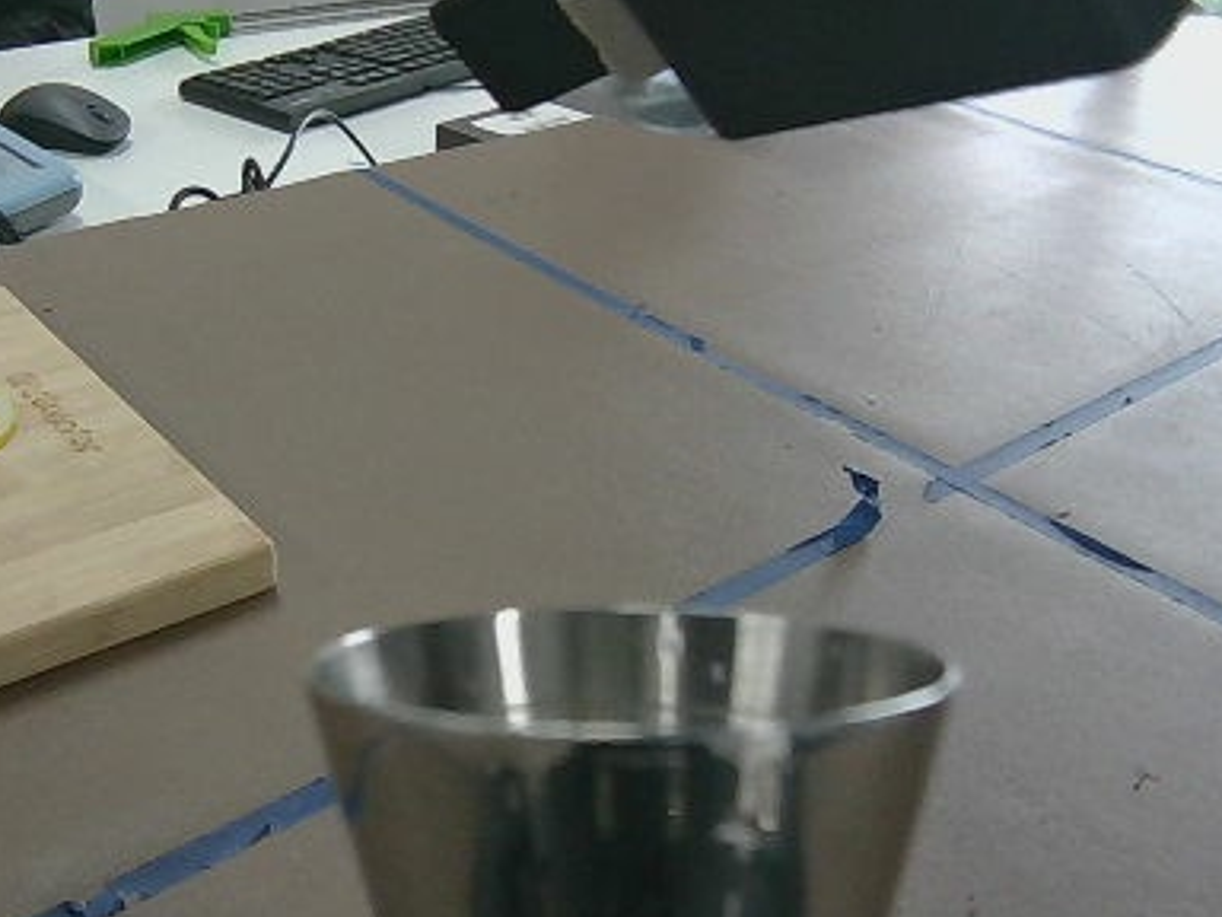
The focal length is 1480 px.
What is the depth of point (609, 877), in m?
0.099
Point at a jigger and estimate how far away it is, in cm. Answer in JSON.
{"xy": [634, 819], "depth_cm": 9.7}
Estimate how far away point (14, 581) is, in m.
0.443
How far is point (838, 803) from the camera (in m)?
0.101
